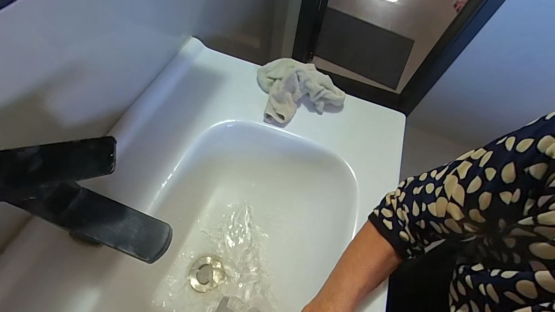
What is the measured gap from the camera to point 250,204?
1.705 feet

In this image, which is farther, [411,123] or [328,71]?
[328,71]

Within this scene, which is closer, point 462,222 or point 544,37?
point 462,222

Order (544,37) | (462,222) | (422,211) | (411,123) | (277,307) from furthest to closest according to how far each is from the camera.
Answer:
(411,123) → (544,37) → (277,307) → (422,211) → (462,222)

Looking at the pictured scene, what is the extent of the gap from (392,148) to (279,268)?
344mm

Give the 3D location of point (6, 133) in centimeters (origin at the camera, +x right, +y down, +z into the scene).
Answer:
(-29.4, -2.4, 28.1)

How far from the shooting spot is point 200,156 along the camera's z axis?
494 mm

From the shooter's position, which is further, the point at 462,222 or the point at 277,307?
the point at 277,307

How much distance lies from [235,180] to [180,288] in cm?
21.1

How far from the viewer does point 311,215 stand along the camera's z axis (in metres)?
0.501

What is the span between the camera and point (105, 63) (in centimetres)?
54.2

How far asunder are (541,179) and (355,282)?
0.647 feet

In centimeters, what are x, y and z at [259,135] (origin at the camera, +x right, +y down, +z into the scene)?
(-3.5, -3.9, 48.9)

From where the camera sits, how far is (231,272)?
47.1 cm

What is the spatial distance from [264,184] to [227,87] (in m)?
0.216

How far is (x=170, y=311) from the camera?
16.97 inches

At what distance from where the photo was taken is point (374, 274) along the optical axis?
0.307m

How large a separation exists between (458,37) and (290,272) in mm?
1252

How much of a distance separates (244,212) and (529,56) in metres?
1.446

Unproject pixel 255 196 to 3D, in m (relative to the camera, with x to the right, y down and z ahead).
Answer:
(-0.045, 0.081, 0.519)

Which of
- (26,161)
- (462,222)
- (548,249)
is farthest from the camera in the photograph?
(462,222)

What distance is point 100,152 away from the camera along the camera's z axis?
23.7cm

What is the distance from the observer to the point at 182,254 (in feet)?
1.564
